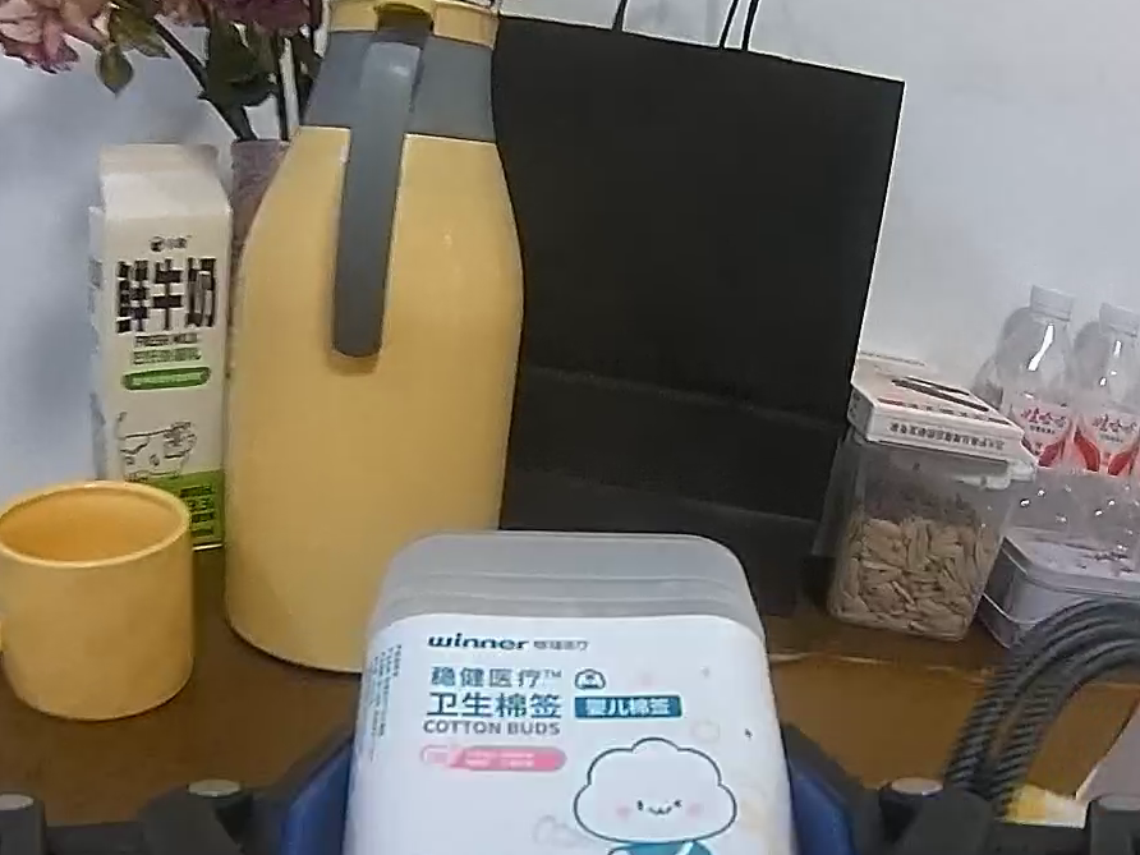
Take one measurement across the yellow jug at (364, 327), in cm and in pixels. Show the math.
Physical size ≈ 13.3 cm
Edges: (232, 313), (517, 345)
Size in pixels = sqrt((517 - 232)^2 + (345 - 313)^2) = 287 px
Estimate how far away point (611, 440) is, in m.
0.558
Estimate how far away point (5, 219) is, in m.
0.630
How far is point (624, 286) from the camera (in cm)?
53.5
